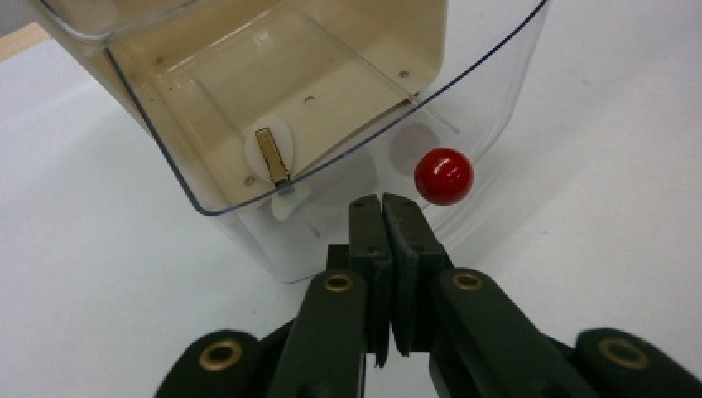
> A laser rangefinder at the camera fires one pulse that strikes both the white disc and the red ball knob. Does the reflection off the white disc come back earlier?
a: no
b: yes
a
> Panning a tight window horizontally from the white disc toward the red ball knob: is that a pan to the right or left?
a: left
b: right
b
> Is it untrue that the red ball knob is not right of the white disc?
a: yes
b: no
a
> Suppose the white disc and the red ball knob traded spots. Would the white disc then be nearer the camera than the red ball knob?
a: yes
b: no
a
